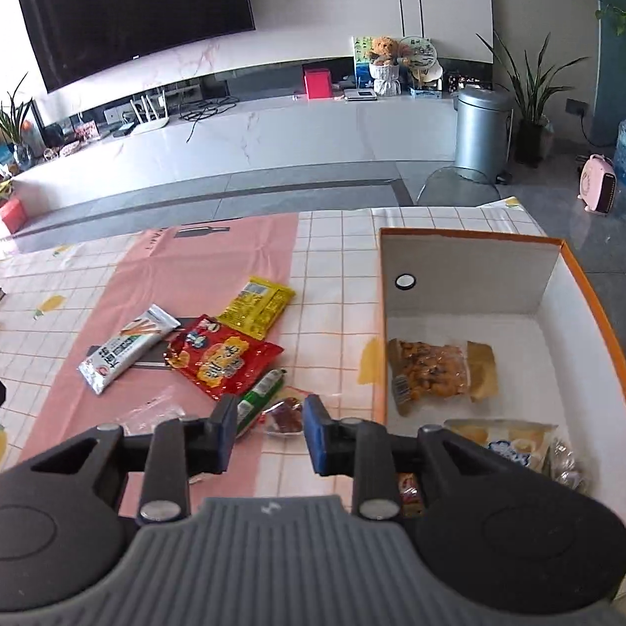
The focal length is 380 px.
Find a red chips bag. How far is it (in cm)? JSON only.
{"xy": [222, 360], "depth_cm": 39.1}
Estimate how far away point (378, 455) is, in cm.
8.0
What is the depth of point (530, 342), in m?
0.36
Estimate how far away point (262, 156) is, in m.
1.71
